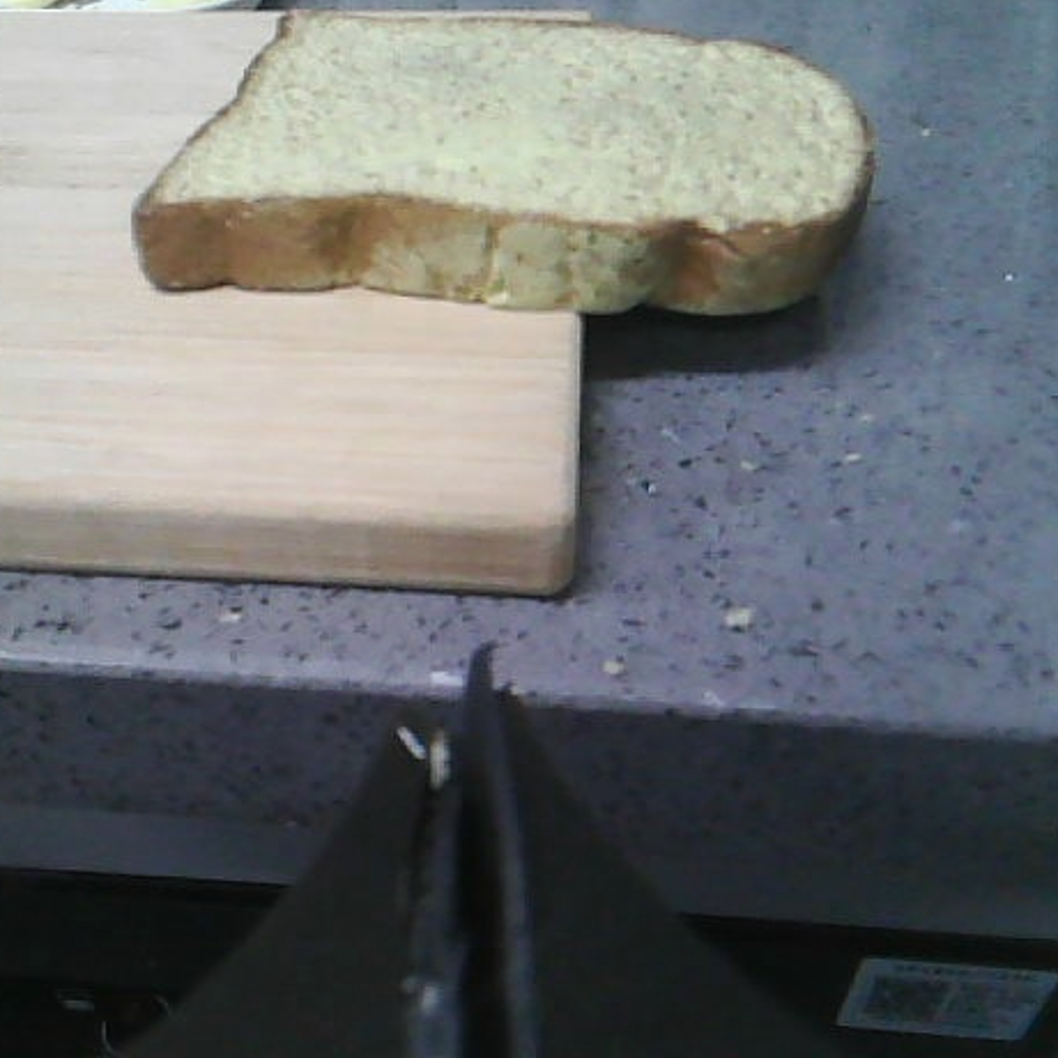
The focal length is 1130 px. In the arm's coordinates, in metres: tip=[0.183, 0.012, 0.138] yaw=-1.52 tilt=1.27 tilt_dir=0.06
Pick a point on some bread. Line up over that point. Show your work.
Bread: at (527, 155)
Going straight down, the gripper lands at: (475, 953)
Gap right in the picture: about 0.016 m
Gap up in the picture: about 0.153 m
Picture right, in the arm's axes = (cos(yaw), sin(yaw)) = (cos(-1.52), sin(-1.52)) = (0.051, -0.999)
Picture up, in the arm's axes = (-sin(yaw), cos(yaw)) = (0.999, 0.051)
Move = gap right * picture right + gap up * picture up = 0.016 * (0.051, -0.999) + 0.153 * (0.999, 0.051) = (0.154, -0.008) m
New position = tip + move = (0.183, 0.012) + (0.154, -0.008) = (0.337, 0.004) m
Length of the move = sqrt(0.154^2 + (-0.008)^2) = 0.154 m
Lined up before the move (within 0.02 m)? 0.154 >= 0.02, so no
